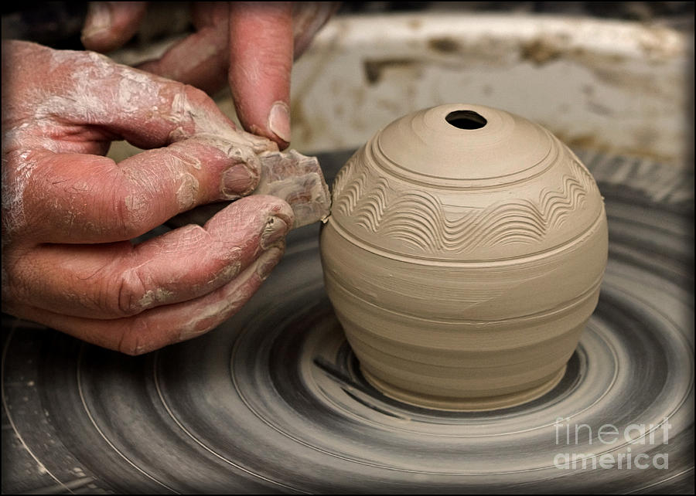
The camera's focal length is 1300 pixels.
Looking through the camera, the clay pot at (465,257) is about 38.2 centimetres away.
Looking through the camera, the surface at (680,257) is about 50.7 centimetres away.
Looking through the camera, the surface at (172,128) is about 41.2 centimetres away.
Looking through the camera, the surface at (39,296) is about 41.0 centimetres away.
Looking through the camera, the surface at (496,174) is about 38.8 centimetres away.
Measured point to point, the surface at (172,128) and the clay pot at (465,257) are 10.3 centimetres apart.
